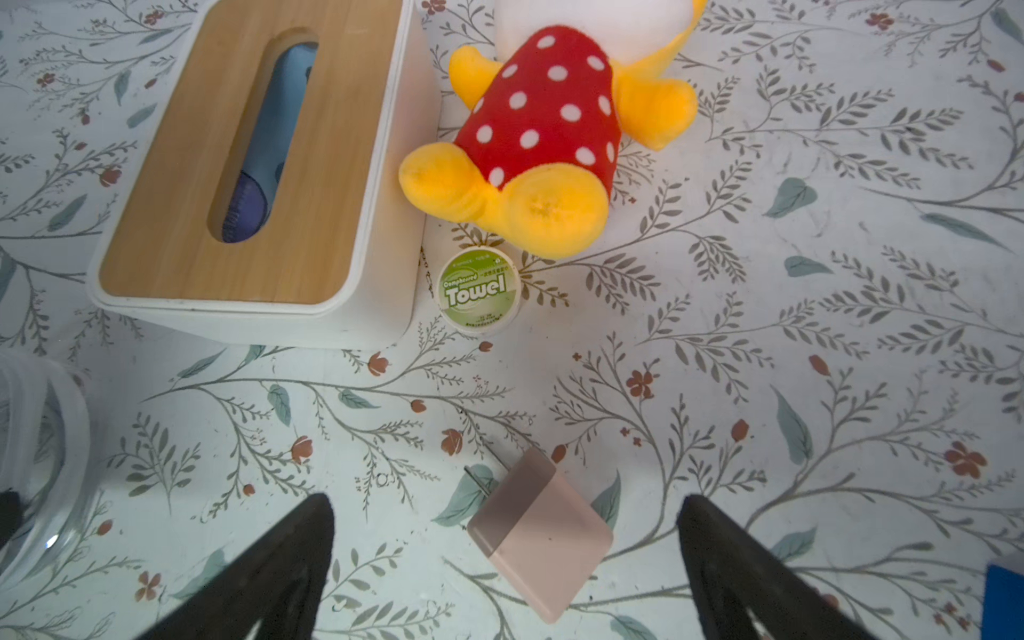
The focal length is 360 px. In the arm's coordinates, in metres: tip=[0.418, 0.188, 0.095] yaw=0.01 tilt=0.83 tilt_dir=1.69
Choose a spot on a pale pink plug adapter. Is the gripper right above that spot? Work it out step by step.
Pale pink plug adapter: pixel (542, 536)
Where the gripper would land: (523, 498)
Gap right in the picture ~ 0.007 m
Gap up in the picture ~ -0.013 m
Picture right, in the arm's axes = (cos(yaw), sin(yaw)) = (cos(0.01), sin(0.01)) = (1.000, 0.010)
Picture up, in the arm's axes = (-sin(yaw), cos(yaw)) = (-0.010, 1.000)
Move = gap right * picture right + gap up * picture up = 0.007 * (1.000, 0.010) + (-0.013) * (-0.010, 1.000) = (0.007, -0.013) m
Target = tip + move = (0.418, 0.188) + (0.007, -0.013) = (0.425, 0.175) m
Distance to move = sqrt(0.007**2 + (-0.013)**2) = 0.015 m
Lined up (within 0.02 m)? 0.015 < 0.02, so yes
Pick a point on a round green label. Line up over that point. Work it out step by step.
Round green label: pixel (478, 292)
Where the gripper would land: (523, 498)
Gap right in the picture ~ -0.025 m
Gap up in the picture ~ 0.091 m
Picture right, in the arm's axes = (cos(yaw), sin(yaw)) = (cos(0.01), sin(0.01)) = (1.000, 0.010)
Picture up, in the arm's axes = (-sin(yaw), cos(yaw)) = (-0.010, 1.000)
Move = gap right * picture right + gap up * picture up = -0.025 * (1.000, 0.010) + 0.091 * (-0.010, 1.000) = (-0.026, 0.091) m
Target = tip + move = (0.418, 0.188) + (-0.026, 0.091) = (0.392, 0.279) m
Distance to move = sqrt((-0.026)**2 + 0.091**2) = 0.095 m
Already lined up (within 0.02 m)? 0.095 >= 0.02, so no
